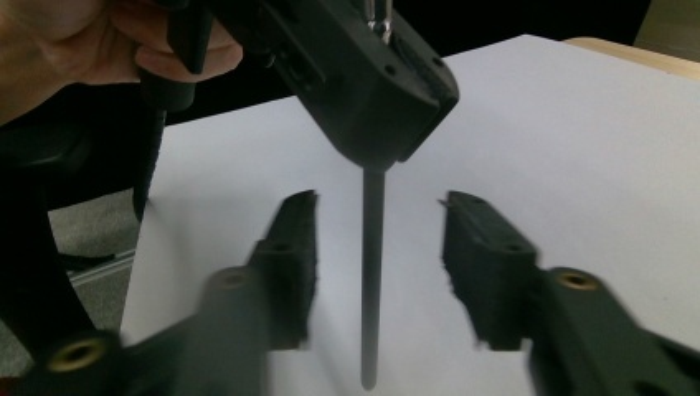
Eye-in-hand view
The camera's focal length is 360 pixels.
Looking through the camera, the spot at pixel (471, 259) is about 3 inches away.
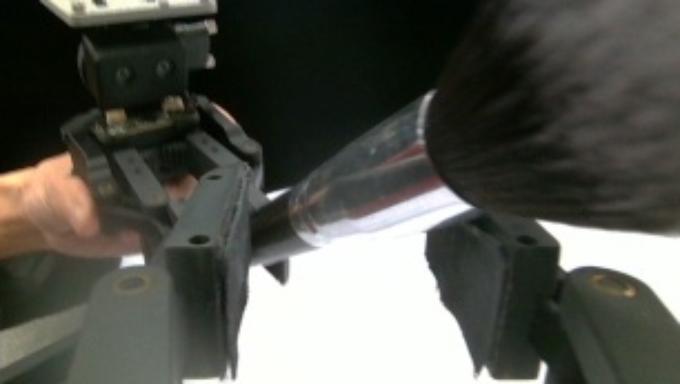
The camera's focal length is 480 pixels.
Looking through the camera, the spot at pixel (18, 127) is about 39 inches away.
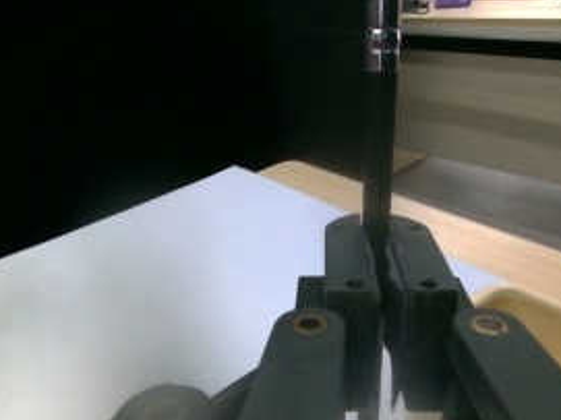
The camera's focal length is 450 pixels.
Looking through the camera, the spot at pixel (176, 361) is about 14 inches away.
